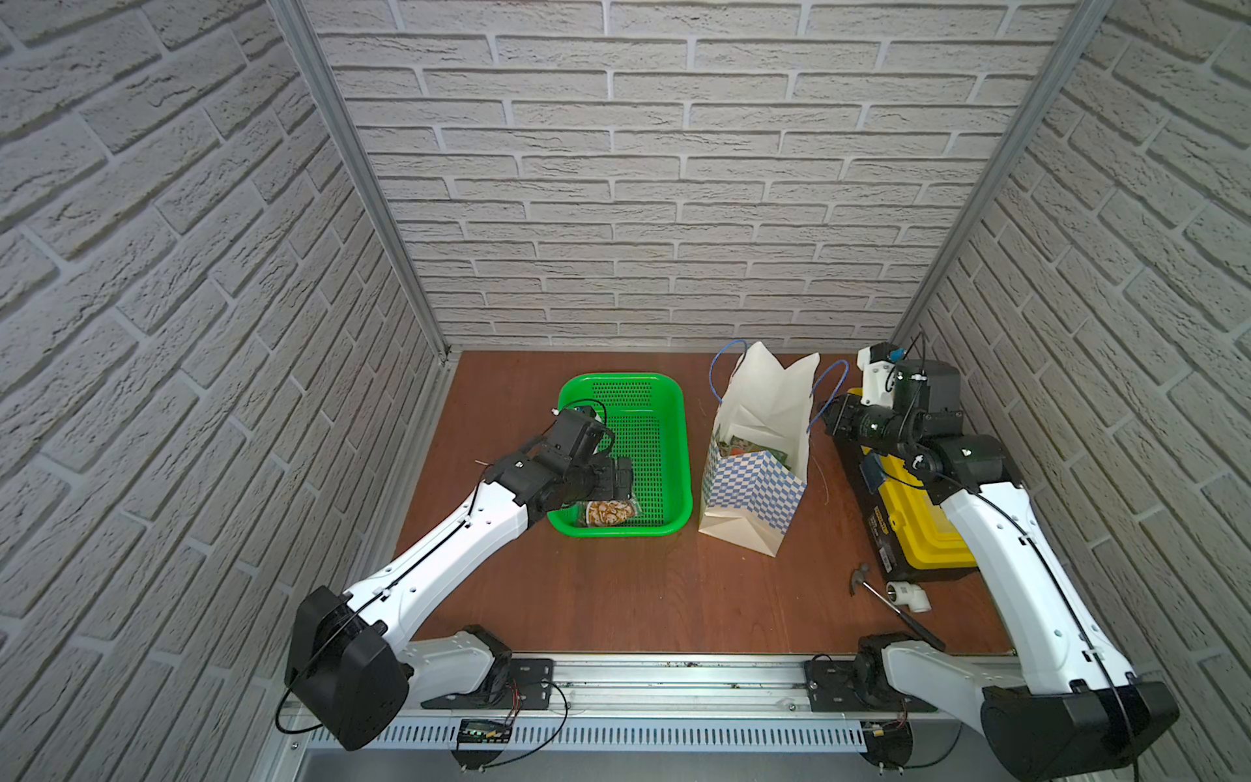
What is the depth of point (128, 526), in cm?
50.2
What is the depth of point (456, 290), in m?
1.125
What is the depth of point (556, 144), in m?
0.869
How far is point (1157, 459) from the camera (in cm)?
61.5
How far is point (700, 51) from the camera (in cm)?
75.3
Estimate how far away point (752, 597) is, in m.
0.856
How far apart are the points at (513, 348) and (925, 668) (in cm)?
106.1
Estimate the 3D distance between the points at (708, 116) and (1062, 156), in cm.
57.6
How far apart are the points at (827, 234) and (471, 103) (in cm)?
73.7
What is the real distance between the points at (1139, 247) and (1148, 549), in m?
0.405
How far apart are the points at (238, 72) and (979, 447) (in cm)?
102.5
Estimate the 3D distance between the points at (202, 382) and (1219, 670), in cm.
126.0
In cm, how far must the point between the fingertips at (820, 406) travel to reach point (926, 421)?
22.1
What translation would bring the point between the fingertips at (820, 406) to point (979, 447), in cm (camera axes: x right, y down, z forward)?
7.1, 3.7, -25.6
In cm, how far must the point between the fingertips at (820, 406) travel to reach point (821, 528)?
30.7
